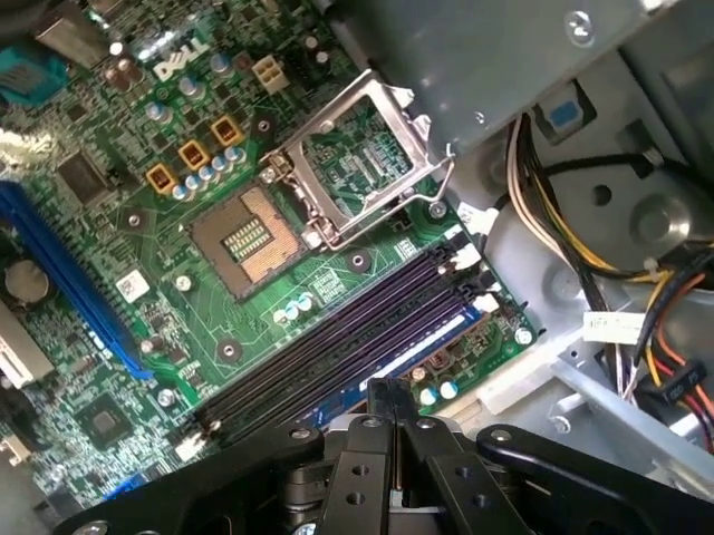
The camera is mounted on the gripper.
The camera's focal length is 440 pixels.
1. How wide do my fingers need to spread to hold the CPU socket near <252, 234>? Report lengths in inches.
1.5 in.
2. What depth does the camera see the green motherboard near <167, 323> at? Report lengths in inches.
8.2 in.
3. distance from camera to the CPU socket near <252, 234>? Report lengths in inches.
8.1 in.
